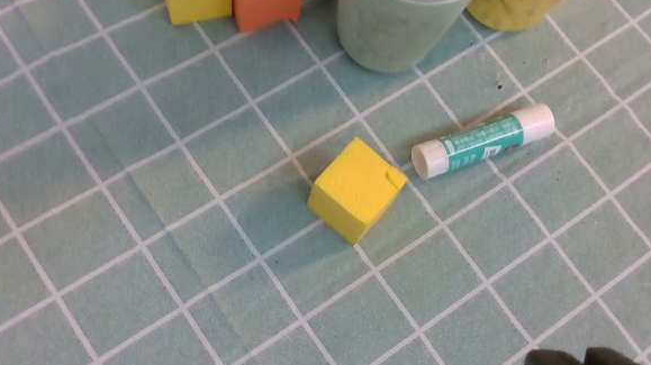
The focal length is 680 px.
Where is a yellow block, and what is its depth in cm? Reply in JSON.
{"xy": [359, 185], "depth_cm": 34.8}
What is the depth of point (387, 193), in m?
0.35
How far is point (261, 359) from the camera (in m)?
0.35
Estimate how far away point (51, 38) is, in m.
0.39
